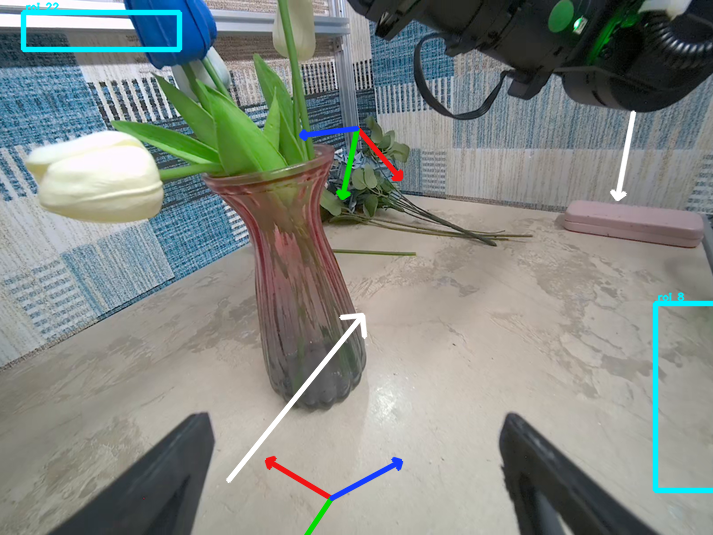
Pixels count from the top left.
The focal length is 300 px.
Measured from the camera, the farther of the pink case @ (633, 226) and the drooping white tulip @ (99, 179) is the pink case.
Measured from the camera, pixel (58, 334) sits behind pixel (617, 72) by 28.4 cm.
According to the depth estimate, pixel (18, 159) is 40.1 cm from the camera.
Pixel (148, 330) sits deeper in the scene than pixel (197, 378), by 8.8 cm.
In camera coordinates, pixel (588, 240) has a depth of 49.3 cm.
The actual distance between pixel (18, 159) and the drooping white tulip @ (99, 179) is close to 47.1 cm.
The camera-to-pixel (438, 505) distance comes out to 22.2 cm.
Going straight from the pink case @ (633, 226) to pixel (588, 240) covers 5.9 cm.
